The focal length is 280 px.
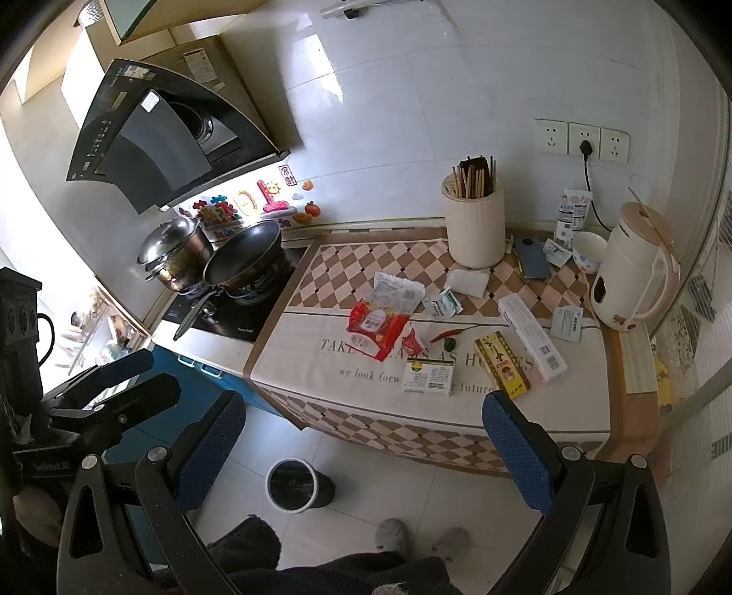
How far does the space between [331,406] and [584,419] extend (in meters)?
0.523

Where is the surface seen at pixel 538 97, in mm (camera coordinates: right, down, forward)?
(386, -454, 427)

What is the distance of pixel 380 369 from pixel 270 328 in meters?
0.362

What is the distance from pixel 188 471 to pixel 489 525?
1250mm

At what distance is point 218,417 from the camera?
0.289 feet

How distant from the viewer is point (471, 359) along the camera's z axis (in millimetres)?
538

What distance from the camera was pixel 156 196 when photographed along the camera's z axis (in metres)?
0.762

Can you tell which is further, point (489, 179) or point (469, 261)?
point (469, 261)

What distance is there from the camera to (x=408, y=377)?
1.761 feet

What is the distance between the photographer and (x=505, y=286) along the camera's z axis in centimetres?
62.2

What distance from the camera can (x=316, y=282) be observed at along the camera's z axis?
84.7cm

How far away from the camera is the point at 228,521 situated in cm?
104.9

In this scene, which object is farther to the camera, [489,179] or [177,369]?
[177,369]

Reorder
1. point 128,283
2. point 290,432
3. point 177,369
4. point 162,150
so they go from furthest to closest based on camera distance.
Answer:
point 290,432, point 177,369, point 128,283, point 162,150

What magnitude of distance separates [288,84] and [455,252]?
25.42 inches

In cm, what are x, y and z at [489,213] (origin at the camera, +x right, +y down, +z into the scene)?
(27.4, -18.7, 56.8)

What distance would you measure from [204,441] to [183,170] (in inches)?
32.97

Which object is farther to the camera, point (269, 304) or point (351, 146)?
point (269, 304)

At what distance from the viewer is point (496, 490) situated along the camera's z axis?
0.876 metres

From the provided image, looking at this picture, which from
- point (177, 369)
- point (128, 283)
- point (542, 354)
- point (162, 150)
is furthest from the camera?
point (177, 369)

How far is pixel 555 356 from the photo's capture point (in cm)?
44.6

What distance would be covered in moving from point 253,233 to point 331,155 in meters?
0.404

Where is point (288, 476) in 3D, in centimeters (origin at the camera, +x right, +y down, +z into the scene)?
(-34.0, 78.2, 103.1)
